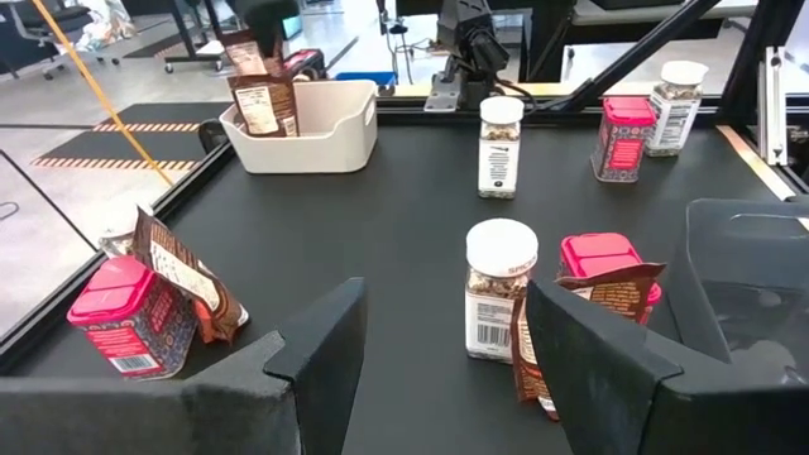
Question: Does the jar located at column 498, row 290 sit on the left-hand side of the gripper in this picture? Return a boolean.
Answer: false

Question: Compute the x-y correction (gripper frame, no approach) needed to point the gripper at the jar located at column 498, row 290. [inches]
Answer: right by 1.9in / down by 2.7in

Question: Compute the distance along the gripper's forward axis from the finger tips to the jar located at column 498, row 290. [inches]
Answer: roughly 5.4in

